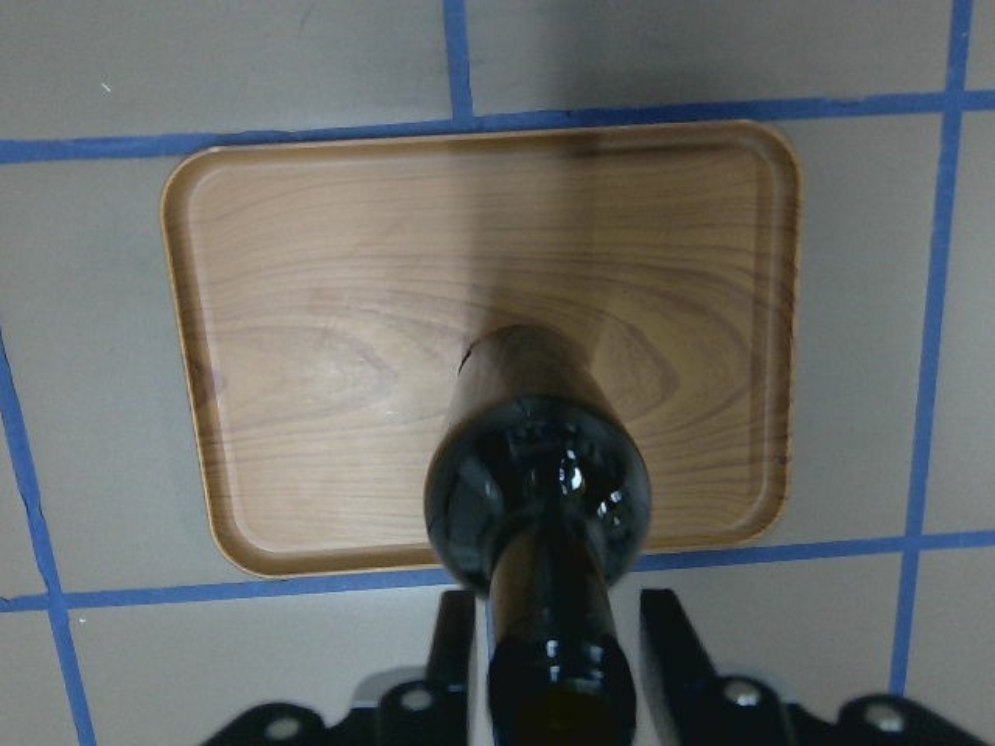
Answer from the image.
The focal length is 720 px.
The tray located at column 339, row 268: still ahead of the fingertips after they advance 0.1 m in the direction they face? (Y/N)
Y
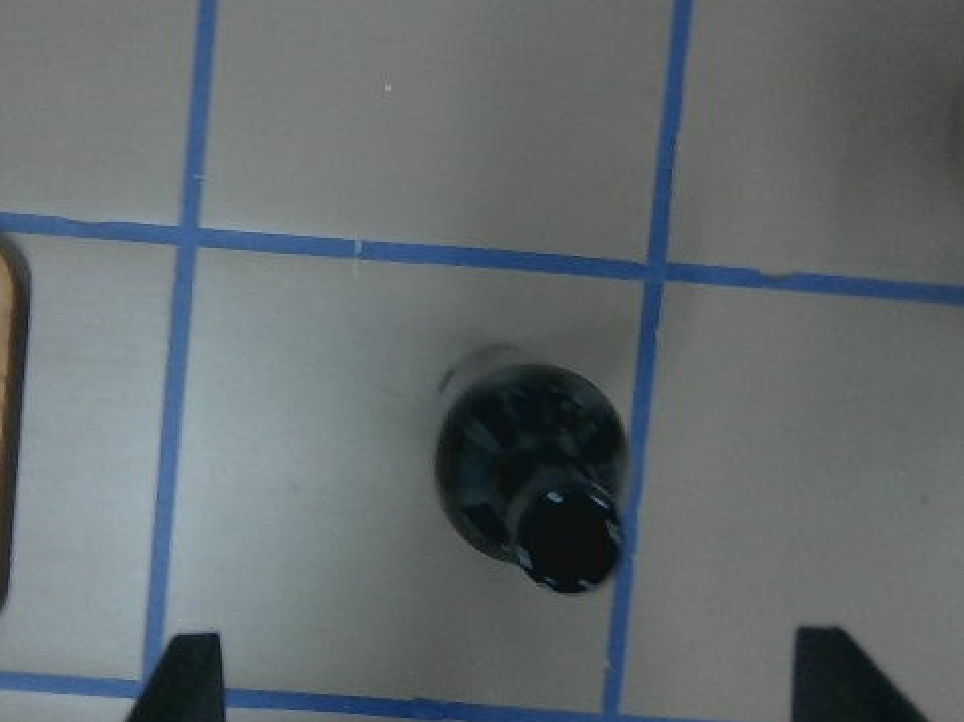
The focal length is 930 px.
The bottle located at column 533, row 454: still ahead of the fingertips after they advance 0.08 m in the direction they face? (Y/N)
Y
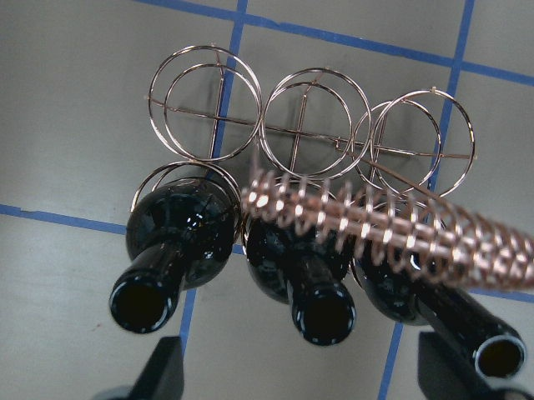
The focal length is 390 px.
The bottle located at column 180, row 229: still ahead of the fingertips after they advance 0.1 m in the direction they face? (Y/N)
N
